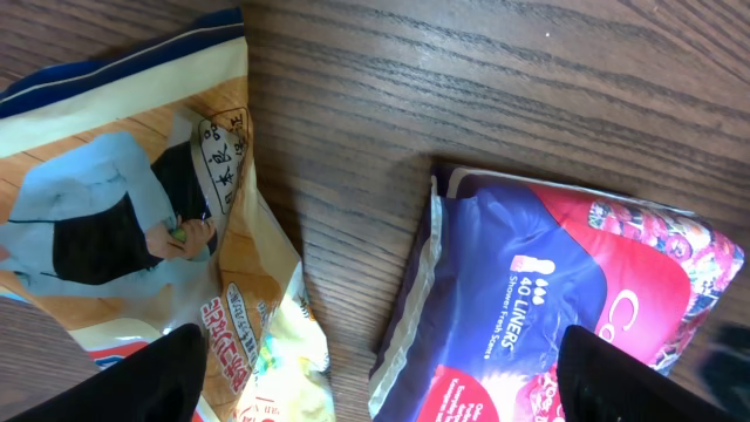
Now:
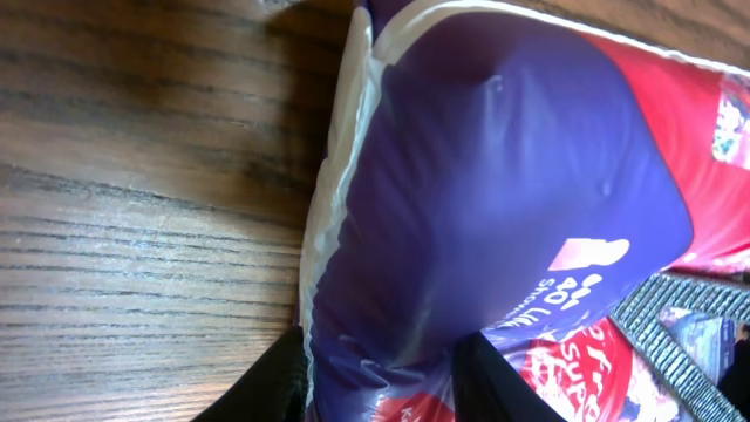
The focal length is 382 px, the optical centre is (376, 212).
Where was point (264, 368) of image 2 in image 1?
on the gripper
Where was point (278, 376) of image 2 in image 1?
on the gripper
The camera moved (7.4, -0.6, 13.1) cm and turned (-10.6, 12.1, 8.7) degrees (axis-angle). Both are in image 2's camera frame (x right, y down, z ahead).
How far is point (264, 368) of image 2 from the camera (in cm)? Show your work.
Same point in image 1: it moves with the camera, so can't triangulate
Depth by eye ≈ 7.0 cm
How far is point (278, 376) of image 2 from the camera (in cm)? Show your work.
Same point in image 1: it moves with the camera, so can't triangulate
Depth by eye ≈ 6.8 cm
